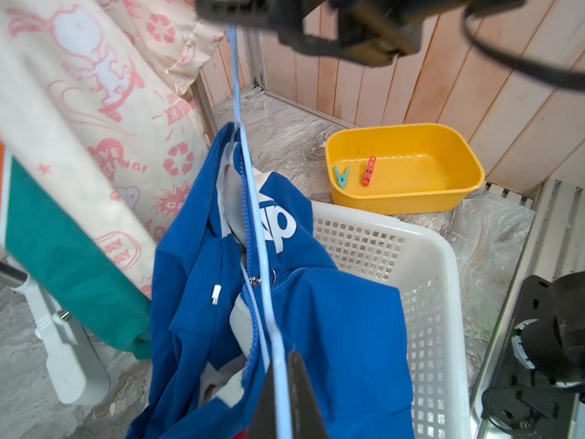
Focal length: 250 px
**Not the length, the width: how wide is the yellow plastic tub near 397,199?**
My estimate is 17.0 centimetres.

